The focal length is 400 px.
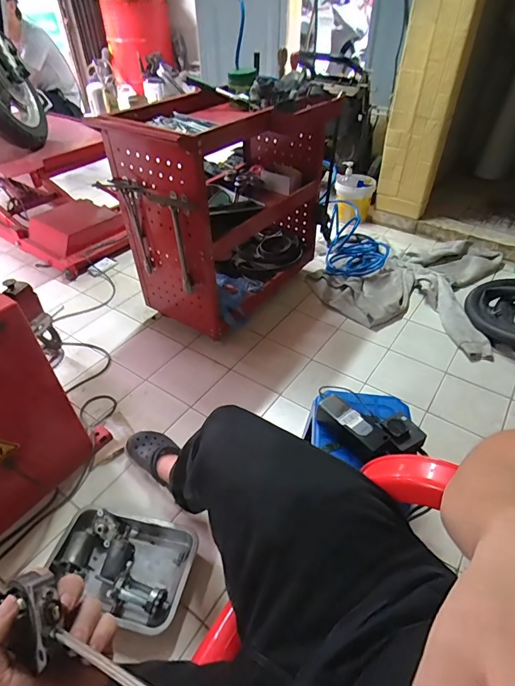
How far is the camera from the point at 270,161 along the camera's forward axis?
1735mm

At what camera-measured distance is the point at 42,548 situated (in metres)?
0.973

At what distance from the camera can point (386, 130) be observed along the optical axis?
238.5cm

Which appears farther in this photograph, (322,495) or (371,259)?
(371,259)

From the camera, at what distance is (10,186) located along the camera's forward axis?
82.95 inches

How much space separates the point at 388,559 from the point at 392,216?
7.451 feet

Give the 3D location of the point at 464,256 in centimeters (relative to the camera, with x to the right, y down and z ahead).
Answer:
(103.8, -43.6, 200.2)

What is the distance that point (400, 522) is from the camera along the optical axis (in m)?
0.453

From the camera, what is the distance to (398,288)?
1.729 meters

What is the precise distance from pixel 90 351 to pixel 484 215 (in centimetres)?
237.3

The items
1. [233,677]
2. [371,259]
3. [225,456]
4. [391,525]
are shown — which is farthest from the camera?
[371,259]

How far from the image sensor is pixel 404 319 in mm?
1623

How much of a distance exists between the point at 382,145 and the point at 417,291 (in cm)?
129.8

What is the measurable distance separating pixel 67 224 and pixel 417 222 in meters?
1.996

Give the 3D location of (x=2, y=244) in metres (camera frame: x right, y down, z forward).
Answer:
(-1.365, -0.529, 2.144)

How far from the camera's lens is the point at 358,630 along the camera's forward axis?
1.146ft

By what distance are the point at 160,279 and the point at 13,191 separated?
1.339m

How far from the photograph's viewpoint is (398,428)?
0.833 meters

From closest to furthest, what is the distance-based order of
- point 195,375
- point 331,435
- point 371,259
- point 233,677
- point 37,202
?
1. point 233,677
2. point 331,435
3. point 195,375
4. point 371,259
5. point 37,202

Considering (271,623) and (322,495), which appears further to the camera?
(322,495)

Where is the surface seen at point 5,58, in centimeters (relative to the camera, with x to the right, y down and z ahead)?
(-97.8, -110.4, 155.2)

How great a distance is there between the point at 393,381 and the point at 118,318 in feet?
3.587

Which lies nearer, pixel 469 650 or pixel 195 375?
pixel 469 650
